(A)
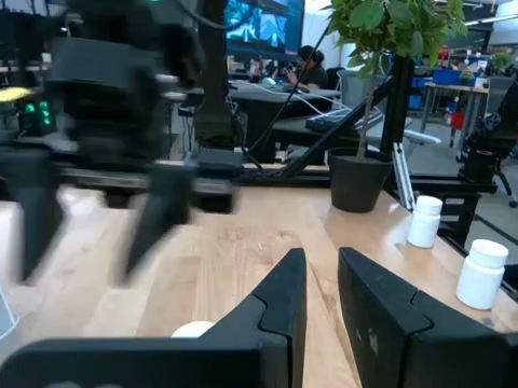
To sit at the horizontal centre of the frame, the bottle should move left.
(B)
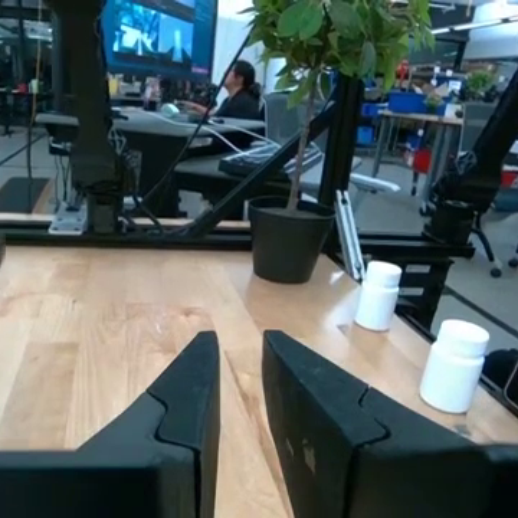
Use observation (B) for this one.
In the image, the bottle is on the right.
